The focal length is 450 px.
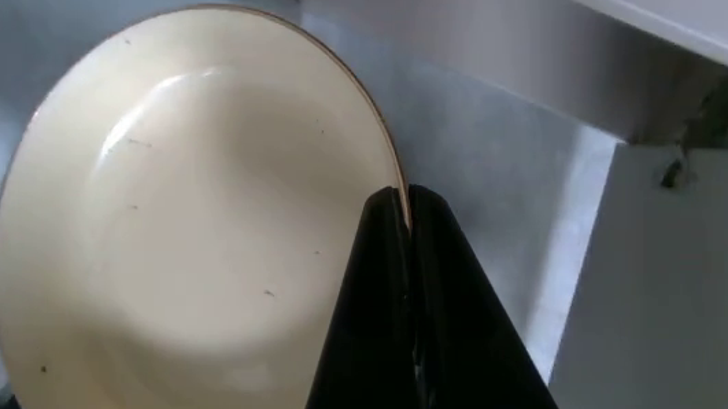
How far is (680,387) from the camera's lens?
0.339m

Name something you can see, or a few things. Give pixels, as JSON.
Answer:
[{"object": "cream plate", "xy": [181, 227]}]

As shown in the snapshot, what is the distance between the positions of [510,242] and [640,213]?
22.3 cm

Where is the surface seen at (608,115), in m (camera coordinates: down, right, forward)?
(-0.100, 0.274, 0.499)

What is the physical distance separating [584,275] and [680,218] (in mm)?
158

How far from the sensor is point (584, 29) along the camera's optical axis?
483 mm

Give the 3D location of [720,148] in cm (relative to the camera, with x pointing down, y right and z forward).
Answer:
(-4.5, 28.6, 35.2)

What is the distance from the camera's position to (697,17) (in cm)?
20.1

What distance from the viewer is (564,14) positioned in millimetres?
483

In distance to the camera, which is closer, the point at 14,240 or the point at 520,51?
the point at 14,240

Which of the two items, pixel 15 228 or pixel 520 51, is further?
pixel 520 51

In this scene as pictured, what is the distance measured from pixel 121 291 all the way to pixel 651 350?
41.1 cm

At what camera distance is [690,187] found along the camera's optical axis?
373mm

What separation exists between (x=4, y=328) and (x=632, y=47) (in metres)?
0.572

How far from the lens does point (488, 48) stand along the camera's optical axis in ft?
1.669

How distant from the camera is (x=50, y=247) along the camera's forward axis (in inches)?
8.96

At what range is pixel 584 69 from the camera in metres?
0.492
